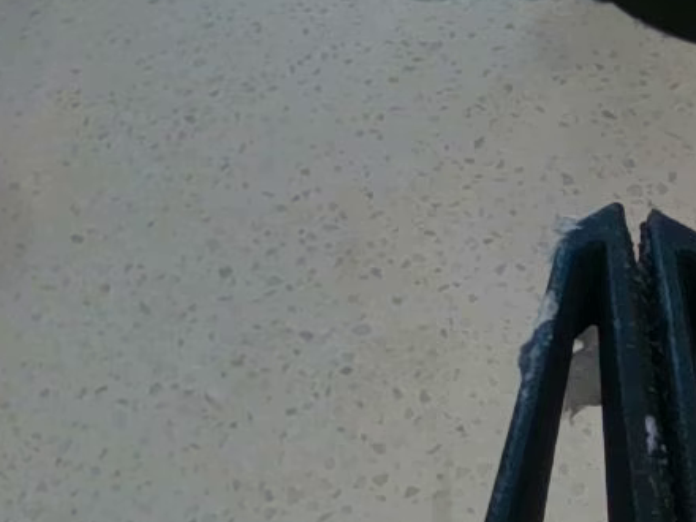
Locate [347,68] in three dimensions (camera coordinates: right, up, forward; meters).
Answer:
(0.001, 0.071, 0.390)

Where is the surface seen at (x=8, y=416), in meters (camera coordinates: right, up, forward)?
(-0.098, -0.046, 0.326)

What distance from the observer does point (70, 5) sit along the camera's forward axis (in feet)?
1.416

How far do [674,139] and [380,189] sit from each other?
0.103 metres

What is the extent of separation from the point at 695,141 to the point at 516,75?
0.233 feet

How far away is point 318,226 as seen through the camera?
0.349 metres

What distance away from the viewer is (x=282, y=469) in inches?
11.81

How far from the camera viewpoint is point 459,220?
340 millimetres

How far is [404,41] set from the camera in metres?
0.394

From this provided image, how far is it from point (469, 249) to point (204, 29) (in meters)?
0.149

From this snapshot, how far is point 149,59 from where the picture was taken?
16.08 inches

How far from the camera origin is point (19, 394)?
1.082 feet

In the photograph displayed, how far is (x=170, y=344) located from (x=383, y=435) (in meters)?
0.076

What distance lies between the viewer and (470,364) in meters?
0.309

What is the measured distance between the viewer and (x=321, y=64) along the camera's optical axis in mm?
393

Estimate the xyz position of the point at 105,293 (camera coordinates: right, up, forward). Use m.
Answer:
(-0.075, -0.010, 0.347)

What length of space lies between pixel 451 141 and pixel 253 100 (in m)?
0.075
